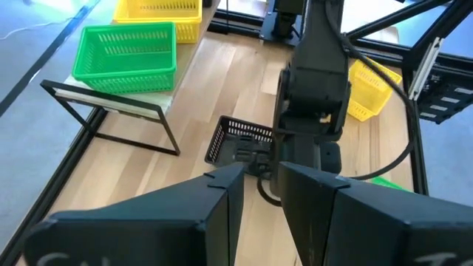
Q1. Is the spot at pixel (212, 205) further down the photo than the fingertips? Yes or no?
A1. Yes

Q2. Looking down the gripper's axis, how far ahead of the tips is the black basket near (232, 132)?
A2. 42.2 cm

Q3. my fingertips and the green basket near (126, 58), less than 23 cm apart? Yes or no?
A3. No

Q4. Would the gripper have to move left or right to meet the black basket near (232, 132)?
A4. Left

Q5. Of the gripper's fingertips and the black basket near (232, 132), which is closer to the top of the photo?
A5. The black basket near (232, 132)

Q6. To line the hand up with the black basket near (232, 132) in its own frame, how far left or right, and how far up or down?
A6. 2.6 cm to the left and 12.8 cm down

